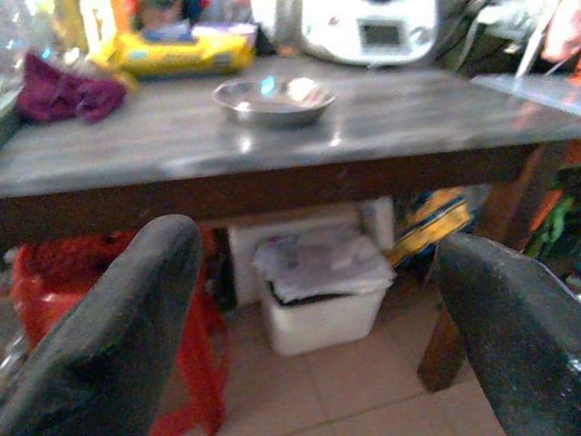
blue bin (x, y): blue bin not visible
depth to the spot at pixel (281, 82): 53.4 centimetres
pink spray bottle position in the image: not in view
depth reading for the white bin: 83.9 centimetres
